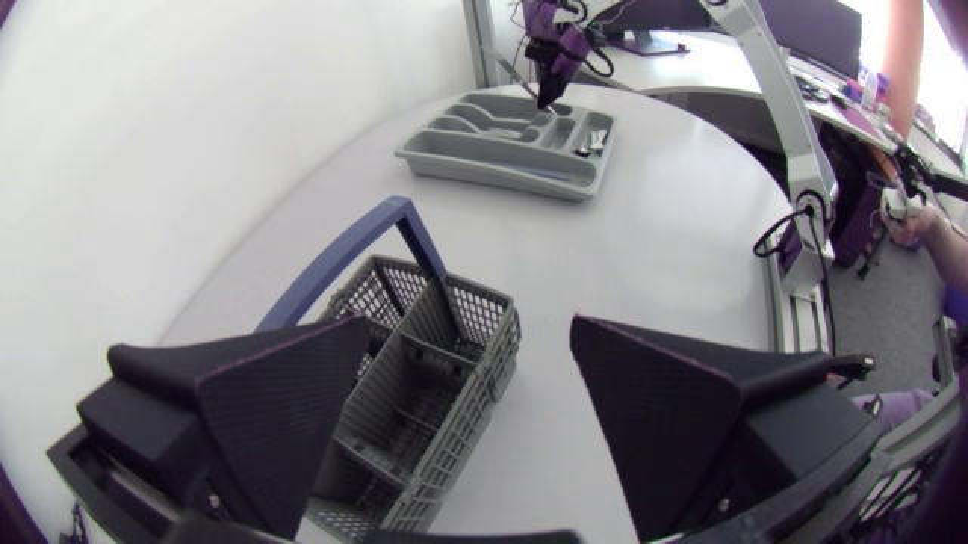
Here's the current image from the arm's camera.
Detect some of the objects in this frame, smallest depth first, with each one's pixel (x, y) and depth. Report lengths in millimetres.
gray dishwasher cutlery basket: [440, 352], 253 mm
white desk: [669, 234], 426 mm
gray cutlery tray: [502, 141], 572 mm
black computer monitor: [640, 17], 935 mm
white desk: [714, 64], 973 mm

